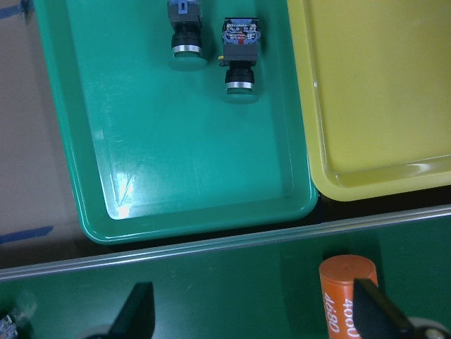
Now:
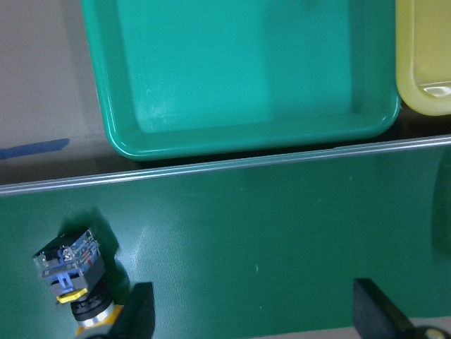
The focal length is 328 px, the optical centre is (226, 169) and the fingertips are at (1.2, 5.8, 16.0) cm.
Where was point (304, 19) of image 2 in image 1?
[239, 124]
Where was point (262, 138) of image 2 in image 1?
[207, 223]
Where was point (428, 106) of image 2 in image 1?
[337, 193]
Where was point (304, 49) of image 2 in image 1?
[241, 148]
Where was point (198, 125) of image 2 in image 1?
[157, 211]
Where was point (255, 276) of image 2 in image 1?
out of view
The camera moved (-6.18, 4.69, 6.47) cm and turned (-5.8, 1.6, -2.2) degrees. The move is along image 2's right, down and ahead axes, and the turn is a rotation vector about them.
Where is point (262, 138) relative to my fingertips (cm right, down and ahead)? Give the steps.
Same point in image 1: (207, 223)
Lens distortion: small
Without the rotation = (207, 223) rotated by (5.8, -1.6, 2.2) degrees = (197, 188)
Parallax in x = 197 − 262 = -65 px
Pixels from centre = 197 − 226 = -29 px
Depth = (focal length × move right − pixels from centre × move ahead) / parallax = (328 × (-6.18) − (-29) × 6.47) / (-65) = (-2027.04 − (-187.63)) / (-65) = -1839.41 / (-65) = 28.3 cm
Right of the camera = (x − centre x) × depth / focal length = (262 − 226) × 28.3 / 328 = 3.1 cm
Down from the camera = (y − centre y) × depth / focal length = (138 − 169) × 28.3 / 328 = -2.7 cm
Offset = (right, down, depth) − fingertips = (3.1, -2.7, 28.3) − (1.2, 5.8, 16.0) = (1.9, -8.5, 12.3) cm
Between the fingers? no
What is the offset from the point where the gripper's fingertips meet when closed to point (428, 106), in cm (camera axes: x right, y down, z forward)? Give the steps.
Same point in image 1: (337, 193)
Lens distortion: small
Without the rotation = (337, 193) rotated by (5.8, -1.6, 2.2) degrees = (326, 164)
Parallax in x = 326 − 428 = -102 px
Pixels from centre = 326 − 226 = 100 px
Depth = (focal length × move right − pixels from centre × move ahead) / parallax = (328 × (-6.18) − 100 × 6.47) / (-102) = (-2027.04 − 647) / (-102) = -2674.04 / (-102) = 26.2 cm
Right of the camera = (x − centre x) × depth / focal length = (428 − 226) × 26.2 / 328 = 16.1 cm
Down from the camera = (y − centre y) × depth / focal length = (106 − 169) × 26.2 / 328 = -5.0 cm
Offset = (right, down, depth) − fingertips = (16.1, -5.0, 26.2) − (1.2, 5.8, 16.0) = (14.9, -10.8, 10.2) cm
Between the fingers? no
